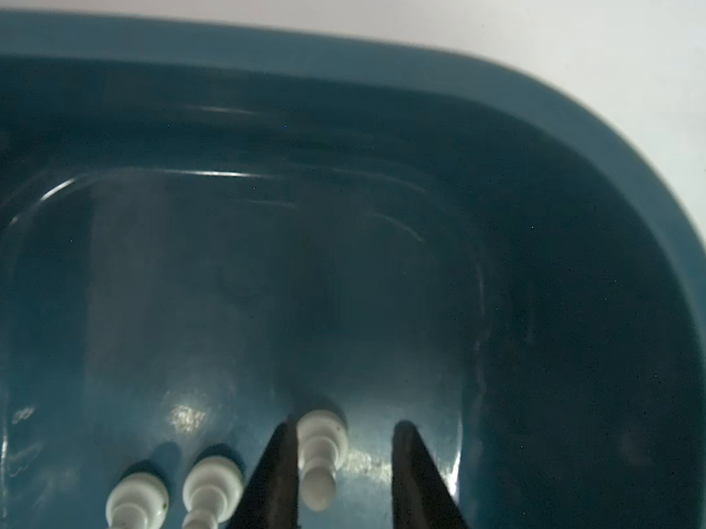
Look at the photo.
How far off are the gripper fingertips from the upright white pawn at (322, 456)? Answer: 3 centimeters
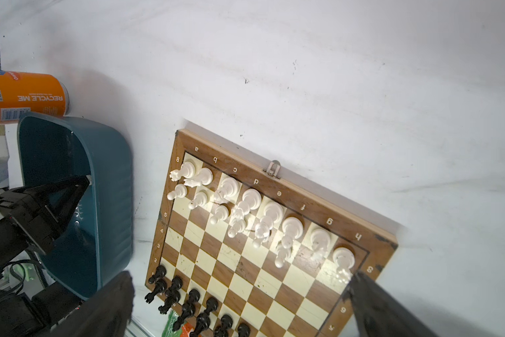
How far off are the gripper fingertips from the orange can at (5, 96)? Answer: 37 centimeters
